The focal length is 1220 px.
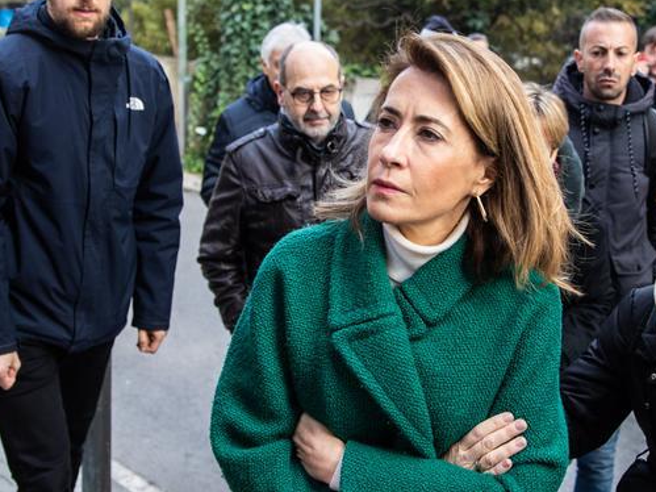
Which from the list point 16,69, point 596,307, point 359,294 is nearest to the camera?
point 359,294

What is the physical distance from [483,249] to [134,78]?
189 centimetres

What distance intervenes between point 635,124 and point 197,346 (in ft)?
13.4

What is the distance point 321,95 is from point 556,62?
12299mm

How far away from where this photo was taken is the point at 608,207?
14.7ft

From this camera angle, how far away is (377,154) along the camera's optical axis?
2.18m

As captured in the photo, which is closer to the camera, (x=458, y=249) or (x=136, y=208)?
(x=458, y=249)

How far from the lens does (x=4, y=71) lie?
3.51m

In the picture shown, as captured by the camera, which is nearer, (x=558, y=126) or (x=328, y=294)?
(x=328, y=294)

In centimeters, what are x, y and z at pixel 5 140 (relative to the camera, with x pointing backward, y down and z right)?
(-352, -29, -89)

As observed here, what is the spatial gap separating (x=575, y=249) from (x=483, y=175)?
225 cm

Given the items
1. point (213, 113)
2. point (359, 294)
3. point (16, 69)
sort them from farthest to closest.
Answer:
point (213, 113), point (16, 69), point (359, 294)

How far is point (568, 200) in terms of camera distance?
4024mm

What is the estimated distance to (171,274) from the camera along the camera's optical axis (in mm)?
4116

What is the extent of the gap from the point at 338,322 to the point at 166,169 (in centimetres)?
198

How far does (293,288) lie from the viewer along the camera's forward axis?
216 centimetres

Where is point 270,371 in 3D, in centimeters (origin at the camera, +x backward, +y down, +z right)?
(-214, 22, -10)

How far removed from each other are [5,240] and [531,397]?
191 cm

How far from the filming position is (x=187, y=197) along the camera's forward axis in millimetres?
13411

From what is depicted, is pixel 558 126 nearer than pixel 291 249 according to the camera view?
No

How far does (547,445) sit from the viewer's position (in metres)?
2.17

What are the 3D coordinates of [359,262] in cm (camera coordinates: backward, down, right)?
(-216, 3, 6)

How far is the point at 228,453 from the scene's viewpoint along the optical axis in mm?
2141
